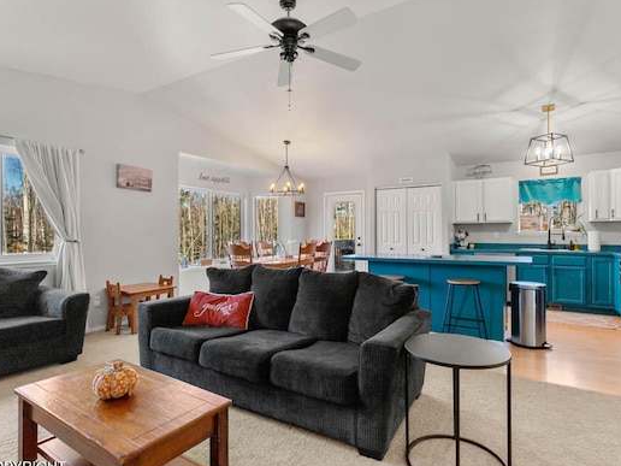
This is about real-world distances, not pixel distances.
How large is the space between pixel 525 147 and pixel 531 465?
523 cm

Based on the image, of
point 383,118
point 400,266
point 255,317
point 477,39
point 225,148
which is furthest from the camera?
point 225,148

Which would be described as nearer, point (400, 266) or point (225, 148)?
point (400, 266)

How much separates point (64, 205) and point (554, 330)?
6.00 metres

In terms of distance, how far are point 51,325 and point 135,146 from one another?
2598 mm

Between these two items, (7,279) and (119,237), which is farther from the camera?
(119,237)

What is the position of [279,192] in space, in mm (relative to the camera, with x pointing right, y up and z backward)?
(-626, 842, -7535)

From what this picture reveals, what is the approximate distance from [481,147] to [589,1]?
3020 millimetres

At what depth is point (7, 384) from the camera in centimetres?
296

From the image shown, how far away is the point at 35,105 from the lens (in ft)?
13.3

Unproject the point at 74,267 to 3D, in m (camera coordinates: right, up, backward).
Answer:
(-2.67, -0.39, -4.19)

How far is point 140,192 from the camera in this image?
16.5 ft

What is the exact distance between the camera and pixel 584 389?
278 centimetres

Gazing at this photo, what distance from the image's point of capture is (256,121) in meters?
5.58

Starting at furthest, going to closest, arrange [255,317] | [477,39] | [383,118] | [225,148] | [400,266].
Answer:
[225,148], [383,118], [400,266], [477,39], [255,317]

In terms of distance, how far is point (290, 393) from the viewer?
2196 mm

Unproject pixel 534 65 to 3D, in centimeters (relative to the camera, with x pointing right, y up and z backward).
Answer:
(236, 176, -380)

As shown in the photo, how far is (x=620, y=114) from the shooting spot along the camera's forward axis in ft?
15.1

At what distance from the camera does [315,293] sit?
9.16ft

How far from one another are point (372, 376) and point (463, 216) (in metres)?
5.27

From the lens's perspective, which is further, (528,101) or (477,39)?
(528,101)

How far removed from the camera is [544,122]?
5000 mm

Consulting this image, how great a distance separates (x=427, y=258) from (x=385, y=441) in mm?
2540
